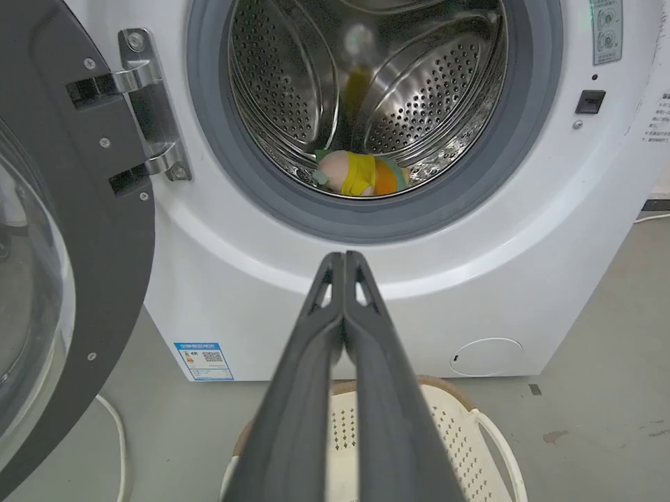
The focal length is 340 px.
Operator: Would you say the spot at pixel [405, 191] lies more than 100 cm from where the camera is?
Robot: no
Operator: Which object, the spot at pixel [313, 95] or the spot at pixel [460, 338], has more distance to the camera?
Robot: the spot at pixel [313, 95]
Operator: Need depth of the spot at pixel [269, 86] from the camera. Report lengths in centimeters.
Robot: ~66.8 cm
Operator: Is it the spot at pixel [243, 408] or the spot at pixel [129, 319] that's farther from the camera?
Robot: the spot at pixel [243, 408]
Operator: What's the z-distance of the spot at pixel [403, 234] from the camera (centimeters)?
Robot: ~41.1 cm
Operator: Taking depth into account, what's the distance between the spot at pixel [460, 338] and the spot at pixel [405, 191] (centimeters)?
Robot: ~23.7 cm
